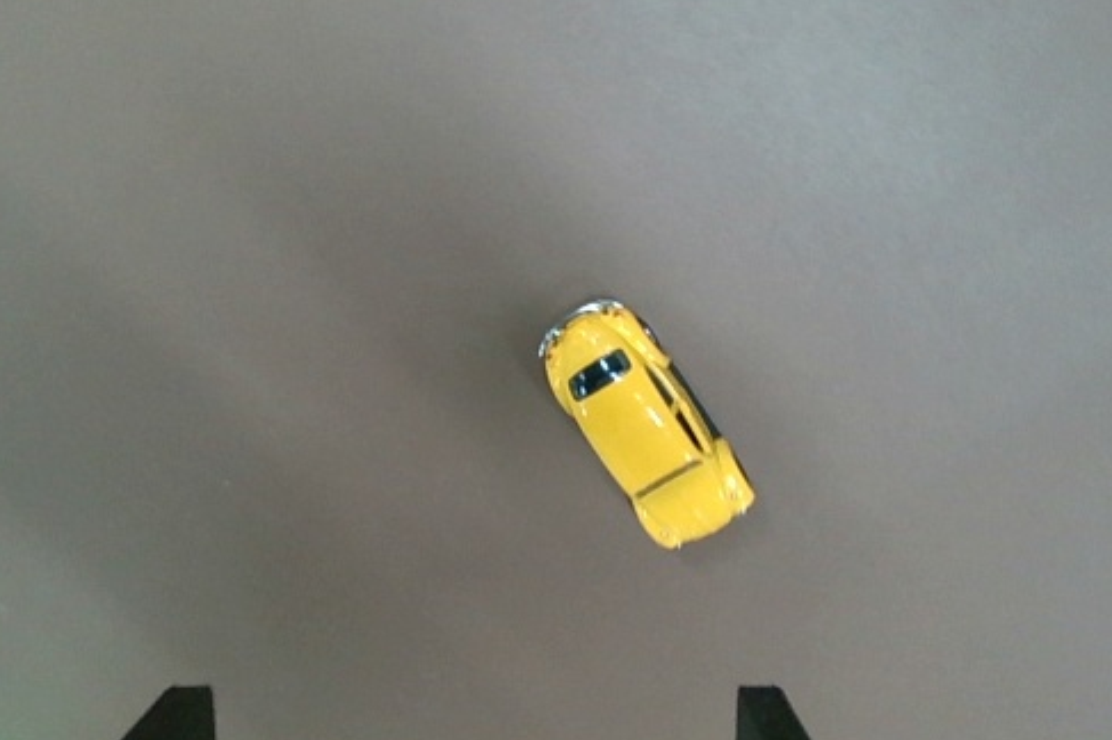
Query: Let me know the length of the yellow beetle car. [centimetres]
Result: I'd say 10.6cm.
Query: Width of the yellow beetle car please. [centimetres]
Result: 4.6cm
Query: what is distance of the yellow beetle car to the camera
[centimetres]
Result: Maybe 34.0cm.
